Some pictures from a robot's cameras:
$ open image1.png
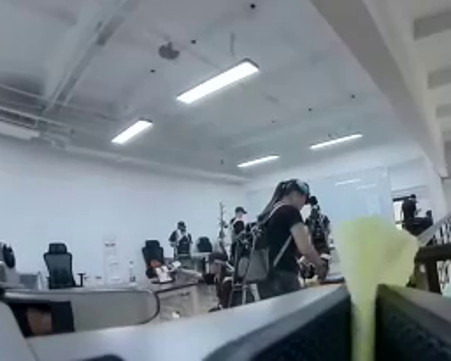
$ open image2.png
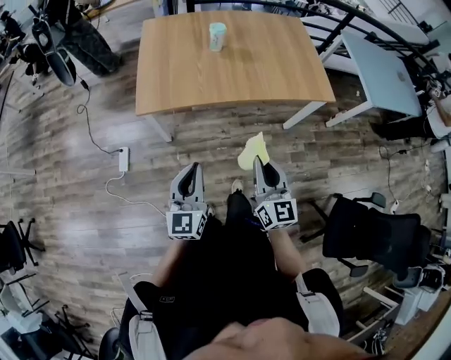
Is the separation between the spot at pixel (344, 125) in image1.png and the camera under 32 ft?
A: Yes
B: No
A
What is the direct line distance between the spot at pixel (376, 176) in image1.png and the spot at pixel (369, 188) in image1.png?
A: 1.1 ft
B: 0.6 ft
A
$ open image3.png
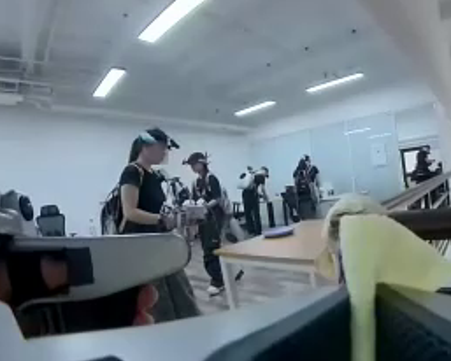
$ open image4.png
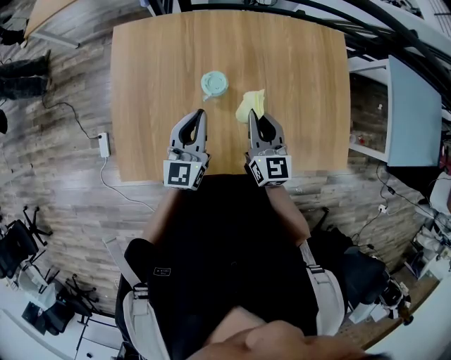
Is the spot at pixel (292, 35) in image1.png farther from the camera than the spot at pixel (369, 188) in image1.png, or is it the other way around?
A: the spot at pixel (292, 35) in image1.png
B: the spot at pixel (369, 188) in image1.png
B
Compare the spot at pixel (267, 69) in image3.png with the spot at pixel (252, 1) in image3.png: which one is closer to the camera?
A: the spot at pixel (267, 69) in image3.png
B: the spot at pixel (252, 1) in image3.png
B
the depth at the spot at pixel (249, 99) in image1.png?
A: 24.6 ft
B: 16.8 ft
B
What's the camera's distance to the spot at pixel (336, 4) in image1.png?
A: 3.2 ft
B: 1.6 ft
A
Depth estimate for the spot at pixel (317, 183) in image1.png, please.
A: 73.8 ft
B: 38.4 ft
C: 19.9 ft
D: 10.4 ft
C
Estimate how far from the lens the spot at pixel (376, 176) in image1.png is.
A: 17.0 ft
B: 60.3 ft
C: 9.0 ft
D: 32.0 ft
A
